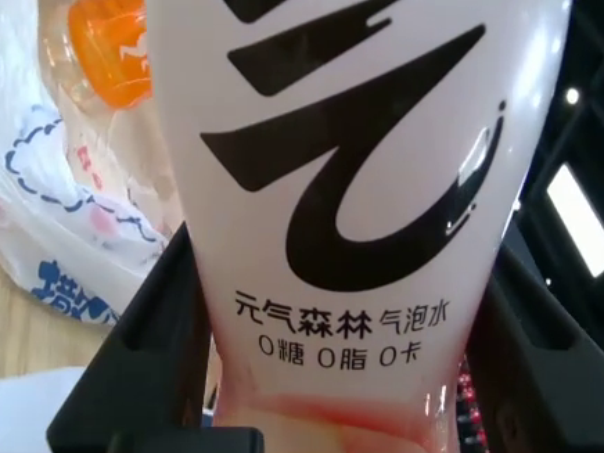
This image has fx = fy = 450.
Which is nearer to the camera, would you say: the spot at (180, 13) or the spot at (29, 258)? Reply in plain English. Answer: That's the spot at (180, 13).
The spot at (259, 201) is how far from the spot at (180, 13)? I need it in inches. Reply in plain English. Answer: Looks like 1.1 in.
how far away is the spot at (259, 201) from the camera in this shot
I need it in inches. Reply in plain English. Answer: 2.7 in.
